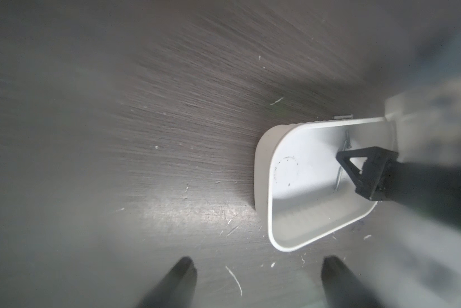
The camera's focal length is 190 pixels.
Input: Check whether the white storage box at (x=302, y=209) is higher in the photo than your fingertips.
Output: yes
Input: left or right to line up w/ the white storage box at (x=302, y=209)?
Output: right
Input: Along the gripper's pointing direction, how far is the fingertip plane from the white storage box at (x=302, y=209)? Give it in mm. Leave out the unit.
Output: 186
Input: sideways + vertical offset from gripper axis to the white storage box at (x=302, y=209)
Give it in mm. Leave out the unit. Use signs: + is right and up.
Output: (82, -114)
